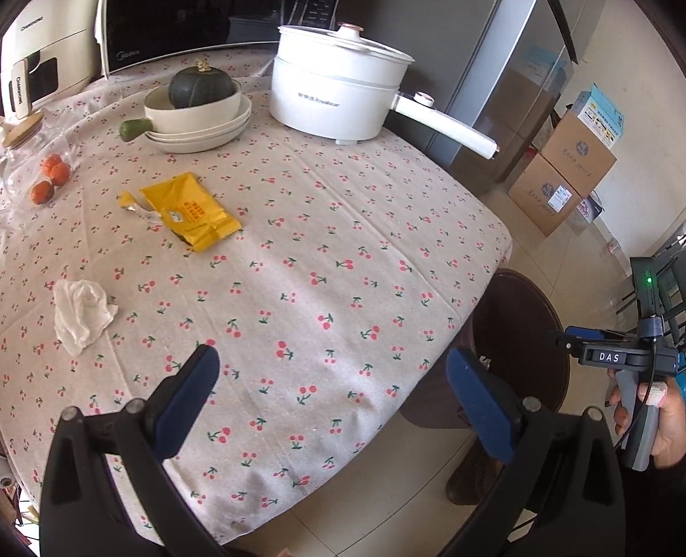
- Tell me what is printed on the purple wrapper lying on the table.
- The wrapper is yellow, not purple.
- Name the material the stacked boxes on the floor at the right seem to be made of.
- Cardboard.
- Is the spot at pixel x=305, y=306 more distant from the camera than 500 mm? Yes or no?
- No
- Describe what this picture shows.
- A gripper's two dark jaws reach toward a table with a cherry-print cloth holding a white pot, stacked bowls, a yellow wrapper and a crumpled white tissue, while a hand at the right holds another gripper device near a brown bin.
